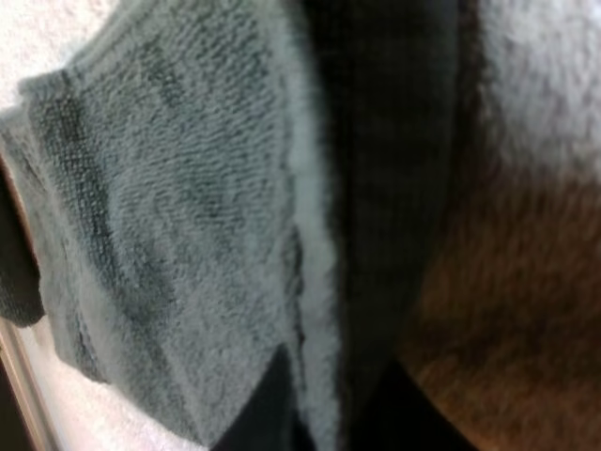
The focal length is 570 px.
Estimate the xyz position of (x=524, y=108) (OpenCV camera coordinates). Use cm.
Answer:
(3.9, -2.2, 10.3)

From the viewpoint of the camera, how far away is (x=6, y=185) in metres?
0.36

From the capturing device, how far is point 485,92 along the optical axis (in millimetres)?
105

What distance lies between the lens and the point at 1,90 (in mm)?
277

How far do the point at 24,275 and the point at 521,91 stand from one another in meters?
0.35

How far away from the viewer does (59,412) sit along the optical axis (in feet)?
1.66

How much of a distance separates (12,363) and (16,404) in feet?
0.16

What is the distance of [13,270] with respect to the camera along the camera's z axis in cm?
36.6

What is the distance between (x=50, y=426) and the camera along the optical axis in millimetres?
566

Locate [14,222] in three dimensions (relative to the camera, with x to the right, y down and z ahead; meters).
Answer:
(-0.186, -0.008, 0.368)

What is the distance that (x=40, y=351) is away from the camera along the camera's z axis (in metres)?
0.49

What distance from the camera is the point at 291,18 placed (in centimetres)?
12.5

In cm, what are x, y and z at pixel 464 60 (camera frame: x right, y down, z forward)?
(2.9, -3.2, 10.5)

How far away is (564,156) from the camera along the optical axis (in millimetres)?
100
